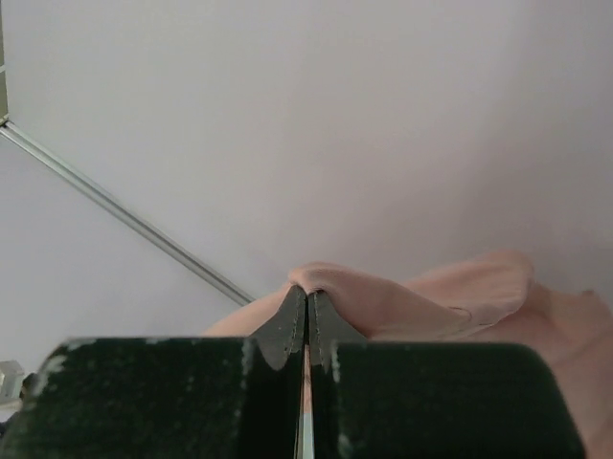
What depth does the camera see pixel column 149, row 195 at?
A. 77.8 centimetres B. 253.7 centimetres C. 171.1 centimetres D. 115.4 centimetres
A.
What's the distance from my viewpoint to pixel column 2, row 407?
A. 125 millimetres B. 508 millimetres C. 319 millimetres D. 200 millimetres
B.
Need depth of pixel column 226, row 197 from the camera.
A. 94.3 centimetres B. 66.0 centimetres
B.
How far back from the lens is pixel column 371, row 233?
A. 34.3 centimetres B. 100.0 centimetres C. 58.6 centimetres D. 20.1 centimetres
C.
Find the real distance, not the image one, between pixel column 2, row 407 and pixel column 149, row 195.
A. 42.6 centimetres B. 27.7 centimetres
A.
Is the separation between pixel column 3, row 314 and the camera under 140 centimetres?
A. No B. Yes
B.
